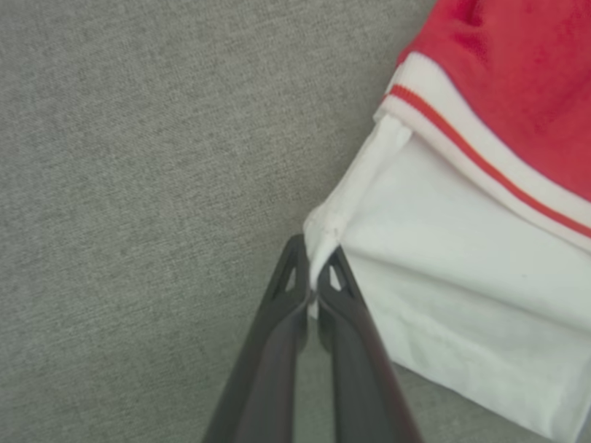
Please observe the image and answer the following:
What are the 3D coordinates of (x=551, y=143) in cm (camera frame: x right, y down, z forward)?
(8.8, -2.7, 12.0)

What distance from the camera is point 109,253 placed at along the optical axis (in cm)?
12.6

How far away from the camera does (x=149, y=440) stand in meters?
0.12

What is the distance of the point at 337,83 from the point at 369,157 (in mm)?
39

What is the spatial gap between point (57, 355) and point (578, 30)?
0.22m

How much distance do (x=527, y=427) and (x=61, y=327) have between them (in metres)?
0.17

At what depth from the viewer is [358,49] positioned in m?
0.13

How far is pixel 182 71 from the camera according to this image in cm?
13.0

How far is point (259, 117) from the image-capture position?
128mm

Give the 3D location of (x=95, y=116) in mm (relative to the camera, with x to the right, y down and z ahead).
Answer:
(-73, -38, 130)

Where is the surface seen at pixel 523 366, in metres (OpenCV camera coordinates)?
(0.081, 0.051, 0.123)

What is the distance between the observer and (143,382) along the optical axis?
0.409 ft

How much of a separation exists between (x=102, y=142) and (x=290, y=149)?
0.224 ft

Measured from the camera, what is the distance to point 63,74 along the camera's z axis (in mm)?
131

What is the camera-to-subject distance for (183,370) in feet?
0.41

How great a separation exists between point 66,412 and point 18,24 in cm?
14.7

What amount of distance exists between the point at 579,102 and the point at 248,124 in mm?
118

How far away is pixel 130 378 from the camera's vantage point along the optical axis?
12.5 centimetres
